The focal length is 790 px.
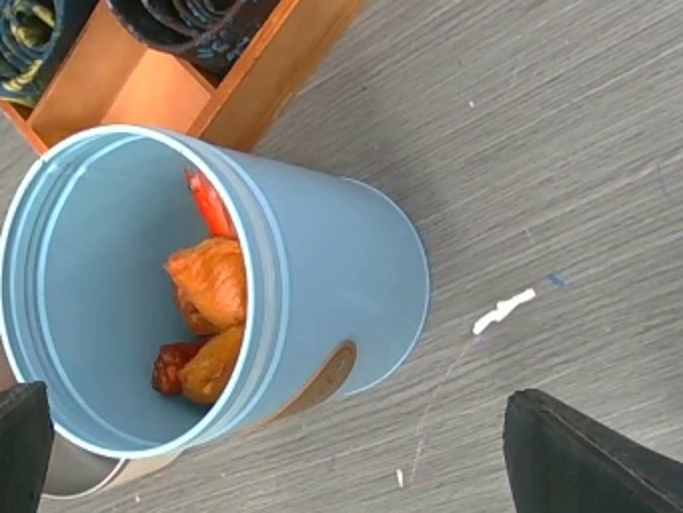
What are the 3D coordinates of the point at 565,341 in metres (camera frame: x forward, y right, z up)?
(0.337, 0.094, -0.036)

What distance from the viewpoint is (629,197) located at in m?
0.33

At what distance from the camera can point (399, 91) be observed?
1.214ft

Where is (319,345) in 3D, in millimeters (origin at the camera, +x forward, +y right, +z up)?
(264, -8, -30)

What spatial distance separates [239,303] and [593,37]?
0.18 m

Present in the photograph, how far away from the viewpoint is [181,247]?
326 millimetres

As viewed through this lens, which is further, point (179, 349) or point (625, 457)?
point (179, 349)

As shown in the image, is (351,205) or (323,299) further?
(351,205)

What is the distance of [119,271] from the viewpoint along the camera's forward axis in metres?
0.31

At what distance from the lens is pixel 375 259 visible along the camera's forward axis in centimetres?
30.7

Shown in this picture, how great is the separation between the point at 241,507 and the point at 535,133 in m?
0.23

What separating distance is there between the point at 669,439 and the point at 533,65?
0.539 ft

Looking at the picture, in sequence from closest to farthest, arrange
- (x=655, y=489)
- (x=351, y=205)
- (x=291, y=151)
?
(x=655, y=489) → (x=351, y=205) → (x=291, y=151)

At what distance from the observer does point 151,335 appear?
1.058ft

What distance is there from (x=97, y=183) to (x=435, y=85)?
0.16 meters

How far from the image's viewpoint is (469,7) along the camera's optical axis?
0.36m

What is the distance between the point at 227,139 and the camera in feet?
1.24

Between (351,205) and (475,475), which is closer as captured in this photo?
(351,205)

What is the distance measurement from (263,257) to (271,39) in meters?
0.15

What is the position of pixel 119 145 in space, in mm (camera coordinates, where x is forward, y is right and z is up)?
(256, -73, 36)

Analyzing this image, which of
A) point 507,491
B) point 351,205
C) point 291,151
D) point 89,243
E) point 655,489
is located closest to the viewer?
point 655,489

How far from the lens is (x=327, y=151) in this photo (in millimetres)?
385

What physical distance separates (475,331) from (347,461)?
90mm
